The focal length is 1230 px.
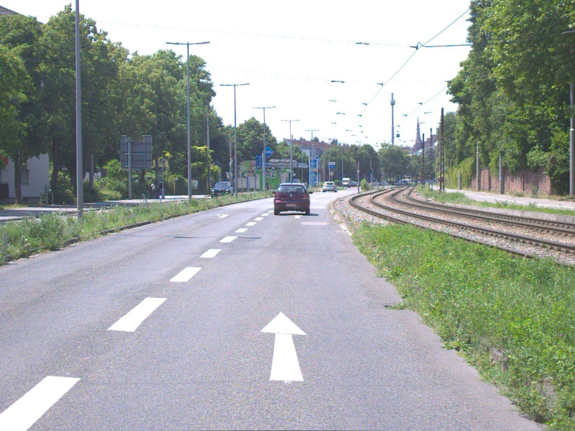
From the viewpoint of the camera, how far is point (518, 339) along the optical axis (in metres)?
10.1

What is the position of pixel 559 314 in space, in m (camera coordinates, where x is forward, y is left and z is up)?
(10.74, -2.36, -0.86)

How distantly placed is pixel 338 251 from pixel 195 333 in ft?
48.8

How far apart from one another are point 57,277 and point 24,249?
449cm

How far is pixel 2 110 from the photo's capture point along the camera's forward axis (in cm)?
6157

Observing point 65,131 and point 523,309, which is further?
point 65,131

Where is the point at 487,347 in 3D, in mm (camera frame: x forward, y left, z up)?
(10861, -1760, -1159)

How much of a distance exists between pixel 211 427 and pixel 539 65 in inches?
2153

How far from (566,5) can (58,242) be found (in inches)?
1481

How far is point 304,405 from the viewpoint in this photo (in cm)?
860

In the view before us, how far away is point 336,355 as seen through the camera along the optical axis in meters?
11.3

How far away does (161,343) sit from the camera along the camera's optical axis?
11.8 meters

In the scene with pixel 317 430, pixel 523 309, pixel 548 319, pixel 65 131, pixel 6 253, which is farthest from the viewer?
pixel 65 131

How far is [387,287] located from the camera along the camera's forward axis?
1823 cm

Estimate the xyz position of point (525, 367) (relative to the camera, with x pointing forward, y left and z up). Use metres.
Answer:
(9.07, -1.75, -1.11)

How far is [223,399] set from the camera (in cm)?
874

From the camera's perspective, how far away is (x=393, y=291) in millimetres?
17781

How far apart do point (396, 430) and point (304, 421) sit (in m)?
0.59

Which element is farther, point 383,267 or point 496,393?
point 383,267

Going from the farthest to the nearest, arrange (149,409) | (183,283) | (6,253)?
(6,253) > (183,283) > (149,409)

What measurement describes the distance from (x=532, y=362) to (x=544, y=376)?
0.52 m

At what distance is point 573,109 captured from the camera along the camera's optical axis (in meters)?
72.7

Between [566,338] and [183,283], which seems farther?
[183,283]
